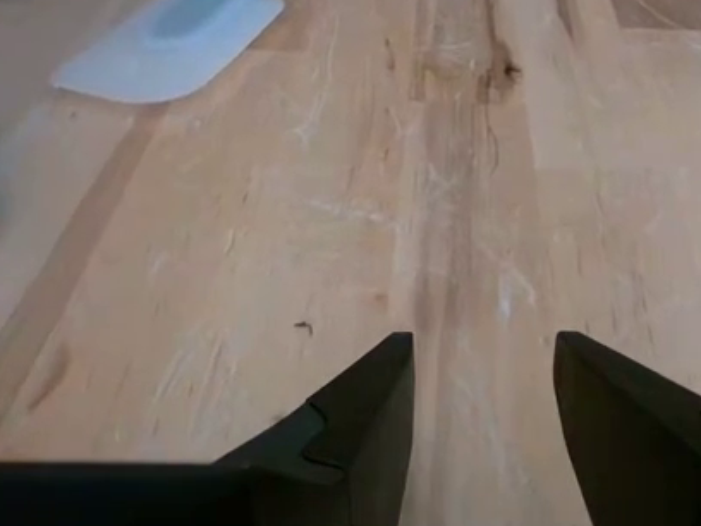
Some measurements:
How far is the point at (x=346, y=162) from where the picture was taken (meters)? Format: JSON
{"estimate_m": 0.184}
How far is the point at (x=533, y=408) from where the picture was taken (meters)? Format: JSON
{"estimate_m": 0.127}
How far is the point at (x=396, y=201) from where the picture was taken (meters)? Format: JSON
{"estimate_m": 0.171}
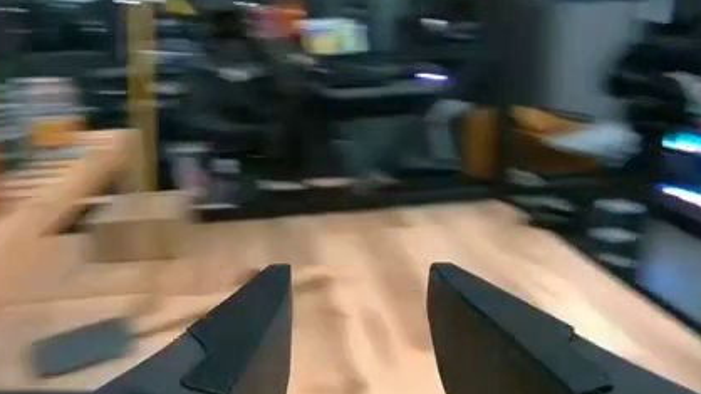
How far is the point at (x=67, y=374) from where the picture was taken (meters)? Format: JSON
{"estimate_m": 0.410}
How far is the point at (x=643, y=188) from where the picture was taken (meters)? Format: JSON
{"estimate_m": 0.815}
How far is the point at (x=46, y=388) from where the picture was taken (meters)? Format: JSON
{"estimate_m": 0.394}
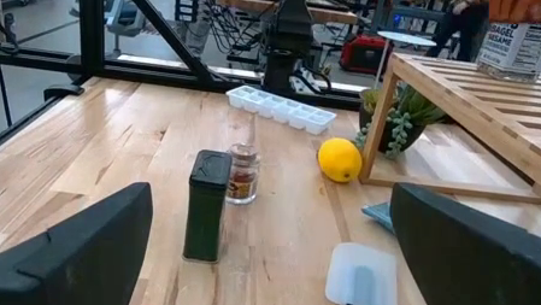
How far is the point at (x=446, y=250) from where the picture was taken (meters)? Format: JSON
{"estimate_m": 0.087}
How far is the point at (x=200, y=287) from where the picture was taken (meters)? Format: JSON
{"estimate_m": 0.317}
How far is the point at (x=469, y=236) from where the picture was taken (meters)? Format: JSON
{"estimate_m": 0.079}
